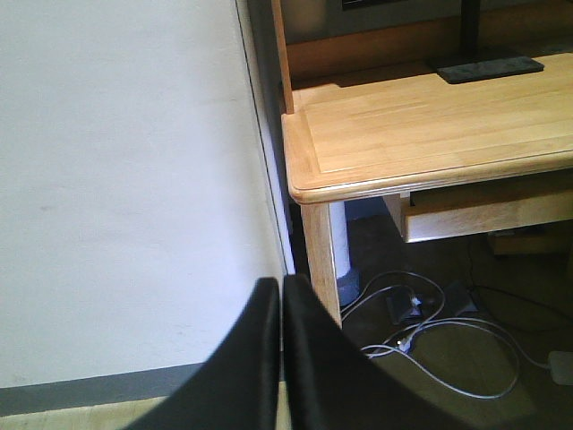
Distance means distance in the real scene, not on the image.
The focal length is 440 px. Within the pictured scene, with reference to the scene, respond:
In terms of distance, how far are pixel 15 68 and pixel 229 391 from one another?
84.3 centimetres

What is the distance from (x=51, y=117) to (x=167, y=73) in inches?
9.02

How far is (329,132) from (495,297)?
924 mm

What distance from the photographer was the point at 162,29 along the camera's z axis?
2.391ft

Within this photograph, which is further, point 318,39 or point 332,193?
point 318,39

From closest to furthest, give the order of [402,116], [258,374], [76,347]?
[258,374] → [402,116] → [76,347]

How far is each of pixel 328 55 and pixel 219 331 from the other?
69.0cm

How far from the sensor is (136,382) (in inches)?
45.60

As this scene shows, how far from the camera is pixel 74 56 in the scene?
0.745m

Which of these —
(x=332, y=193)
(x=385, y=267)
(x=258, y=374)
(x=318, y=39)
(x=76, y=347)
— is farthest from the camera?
(x=385, y=267)

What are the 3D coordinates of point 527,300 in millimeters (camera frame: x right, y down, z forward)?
(728, 302, 1298)

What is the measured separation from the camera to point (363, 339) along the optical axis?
1.278 meters

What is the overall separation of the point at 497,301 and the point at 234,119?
0.989 meters

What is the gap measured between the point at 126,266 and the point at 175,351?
0.914 feet

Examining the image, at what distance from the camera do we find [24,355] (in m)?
1.103

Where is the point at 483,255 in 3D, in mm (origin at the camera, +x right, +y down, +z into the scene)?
(687, 197, 1487)

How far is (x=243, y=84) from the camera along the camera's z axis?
0.782m

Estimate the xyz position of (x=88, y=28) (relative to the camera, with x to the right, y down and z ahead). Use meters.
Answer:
(-0.304, -0.272, 0.723)

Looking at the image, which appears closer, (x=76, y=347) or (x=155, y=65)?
(x=155, y=65)

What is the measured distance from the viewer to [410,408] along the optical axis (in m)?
0.062

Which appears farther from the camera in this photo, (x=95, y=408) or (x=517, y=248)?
(x=517, y=248)

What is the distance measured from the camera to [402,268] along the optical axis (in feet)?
4.954

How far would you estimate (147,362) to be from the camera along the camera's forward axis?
3.678 ft
